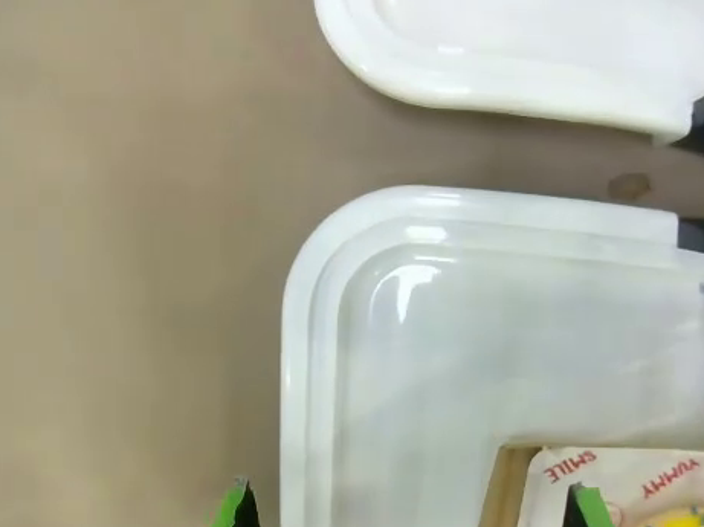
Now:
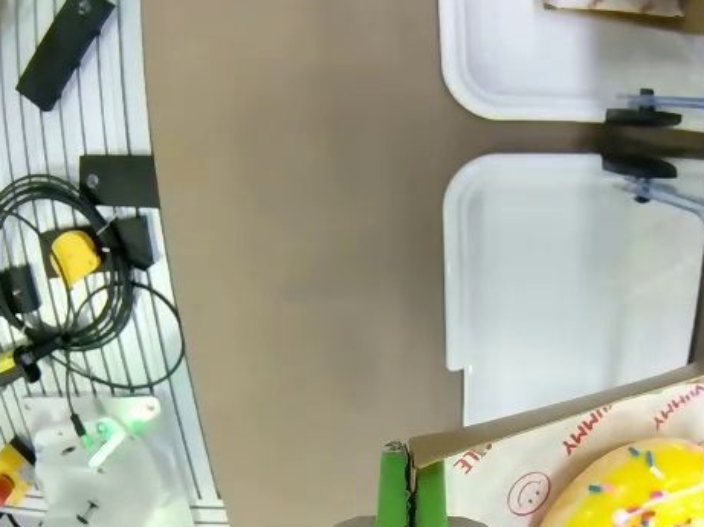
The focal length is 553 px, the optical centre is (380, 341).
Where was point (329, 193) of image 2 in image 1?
[107, 252]
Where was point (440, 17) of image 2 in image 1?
out of view
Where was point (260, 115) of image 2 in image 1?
[31, 106]
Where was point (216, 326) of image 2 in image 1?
out of view
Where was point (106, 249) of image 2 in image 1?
out of view
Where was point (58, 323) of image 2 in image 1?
out of view
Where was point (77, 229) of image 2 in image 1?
out of view
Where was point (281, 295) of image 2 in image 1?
[41, 422]
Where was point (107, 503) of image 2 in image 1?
out of view
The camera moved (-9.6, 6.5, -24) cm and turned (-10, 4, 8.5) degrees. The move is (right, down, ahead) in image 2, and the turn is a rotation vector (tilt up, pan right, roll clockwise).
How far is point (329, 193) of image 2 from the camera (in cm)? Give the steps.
Same point in image 1: (107, 252)
Lens distortion: too large to triangulate
Depth ~ 43.8 cm
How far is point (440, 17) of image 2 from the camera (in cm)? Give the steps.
Same point in image 1: out of view, so can't triangulate
Depth ~ 37.8 cm
